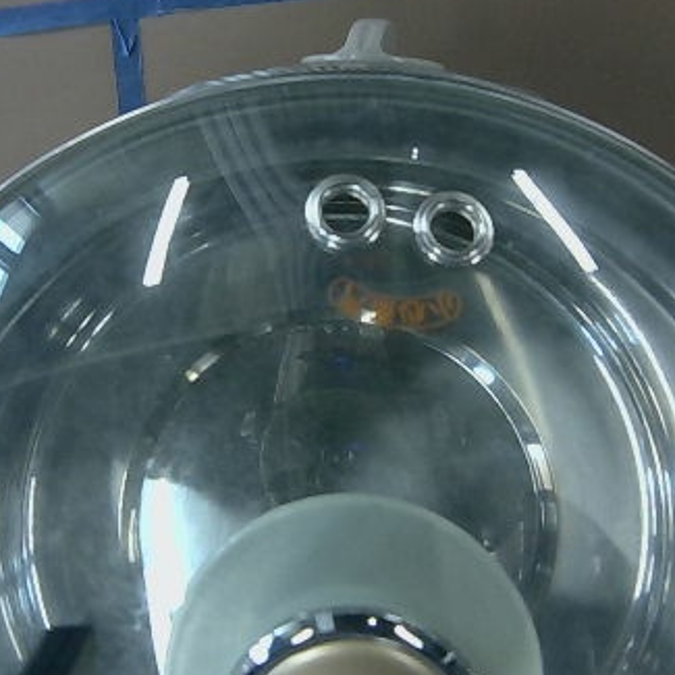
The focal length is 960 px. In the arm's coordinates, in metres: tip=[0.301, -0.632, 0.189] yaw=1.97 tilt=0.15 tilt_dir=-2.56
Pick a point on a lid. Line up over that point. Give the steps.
Lid: at (624, 439)
Spot straight below the gripper: (384, 639)
Error right in the image ≈ 0.066 m
Error up in the image ≈ 0.022 m
Image right, in the arm's axes = (cos(yaw), sin(yaw)) = (cos(1.97), sin(1.97)) = (-0.389, 0.921)
Image up, in the arm's axes = (-sin(yaw), cos(yaw)) = (-0.921, -0.389)
Move = error right × image right + error up × image up = 0.066 × (-0.389, 0.921) + 0.022 × (-0.921, -0.389) = (-0.046, 0.052) m
Target = tip + move = (0.301, -0.632) + (-0.046, 0.052) = (0.255, -0.580) m
Length of the move = √((-0.046)² + 0.052²) = 0.069 m
Lined up already (within 0.02 m)? 0.069 ≥ 0.02, so no
